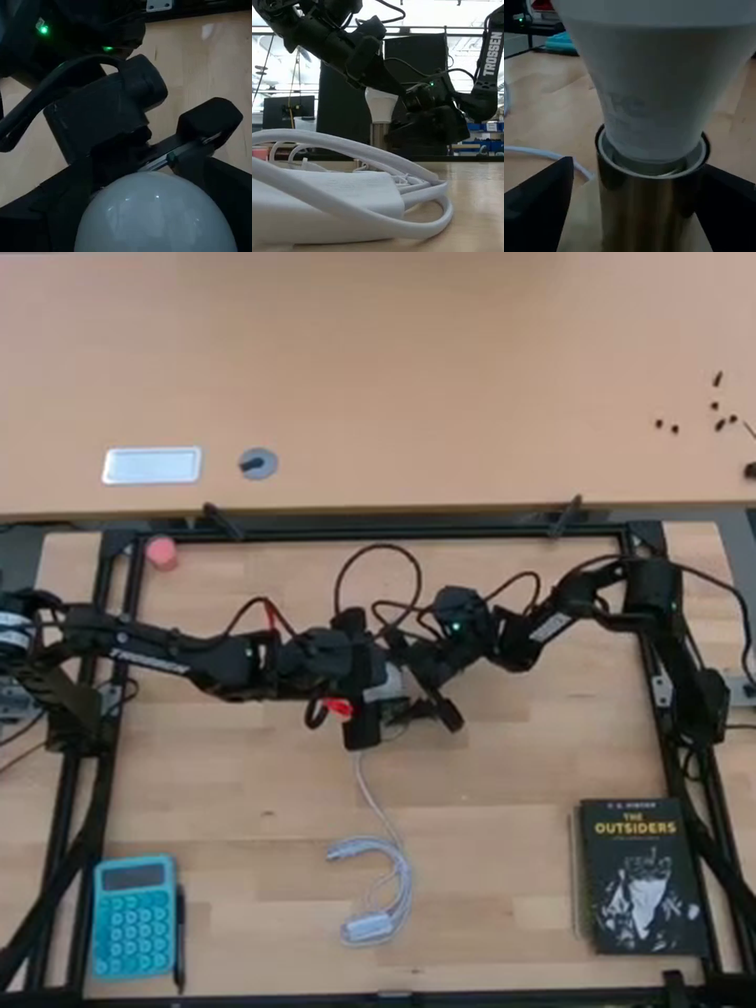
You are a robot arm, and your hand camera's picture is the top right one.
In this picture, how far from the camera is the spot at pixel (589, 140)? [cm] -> About 21.4 cm.
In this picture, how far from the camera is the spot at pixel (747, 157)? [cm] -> About 19.9 cm.
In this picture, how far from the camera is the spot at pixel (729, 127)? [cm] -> About 23.7 cm.
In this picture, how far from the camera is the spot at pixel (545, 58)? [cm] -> About 44.1 cm.
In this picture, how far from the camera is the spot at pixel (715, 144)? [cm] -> About 21.3 cm.
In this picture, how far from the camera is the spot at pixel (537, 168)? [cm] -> About 17.8 cm.
